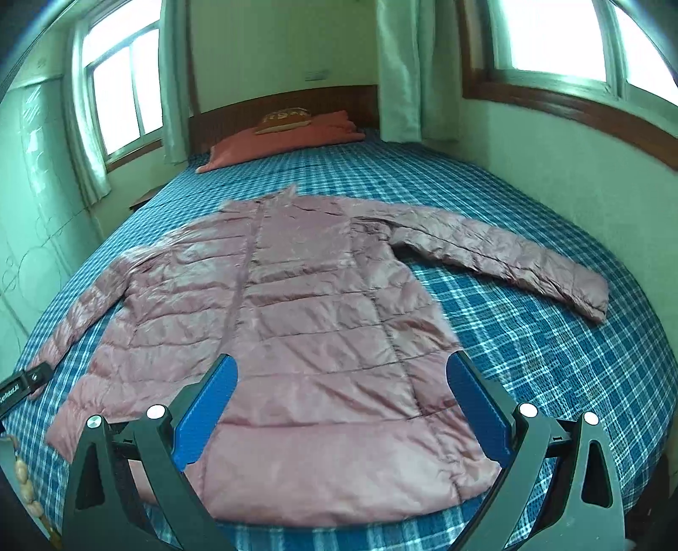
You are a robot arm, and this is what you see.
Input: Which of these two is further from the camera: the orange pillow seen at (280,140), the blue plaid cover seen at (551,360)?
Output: orange pillow
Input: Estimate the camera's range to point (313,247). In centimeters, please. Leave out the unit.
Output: 43.0
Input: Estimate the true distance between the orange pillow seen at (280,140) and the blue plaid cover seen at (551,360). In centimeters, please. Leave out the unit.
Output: 157.6
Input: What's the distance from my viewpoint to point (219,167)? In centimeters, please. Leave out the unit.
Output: 129.9
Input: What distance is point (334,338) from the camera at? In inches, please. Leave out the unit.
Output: 11.0
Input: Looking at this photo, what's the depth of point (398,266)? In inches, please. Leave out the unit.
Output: 14.5
